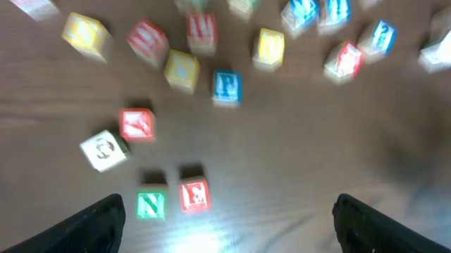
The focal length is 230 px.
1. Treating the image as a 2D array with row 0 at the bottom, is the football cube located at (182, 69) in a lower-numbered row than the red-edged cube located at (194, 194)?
no
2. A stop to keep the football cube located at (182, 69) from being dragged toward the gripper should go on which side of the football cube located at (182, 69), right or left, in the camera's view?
right
